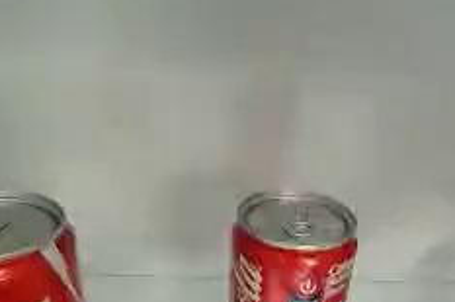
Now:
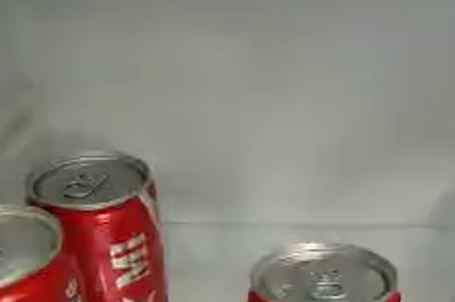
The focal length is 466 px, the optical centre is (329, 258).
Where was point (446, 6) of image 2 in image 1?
[431, 41]
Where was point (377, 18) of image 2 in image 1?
[356, 51]
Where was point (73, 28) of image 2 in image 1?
[6, 51]
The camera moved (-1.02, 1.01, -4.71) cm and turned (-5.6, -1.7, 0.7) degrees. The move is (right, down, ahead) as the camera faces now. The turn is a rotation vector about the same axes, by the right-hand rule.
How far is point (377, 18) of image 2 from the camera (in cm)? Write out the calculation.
Match in image 1: (356, 51)
Lens distortion: small
With the camera's turn undone = (356, 51) rotated by (5.6, 1.7, -0.7) degrees = (369, -7)
Shift in y = -7 - 18 = -25 px
Pixels from centre = -7 - 258 = -265 px
Depth = (focal length * move down - pixels from centre * move ahead) / shift = (466 * 1.01 - (-265) * (-4.71)) / (-25) = (470.66 - 1248.15) / (-25) = -777.49 / (-25) = 31.1 cm
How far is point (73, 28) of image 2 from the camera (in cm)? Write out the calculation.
Match in image 1: (6, 51)
Lens distortion: too large to triangulate
Depth by eye ~ 29.9 cm
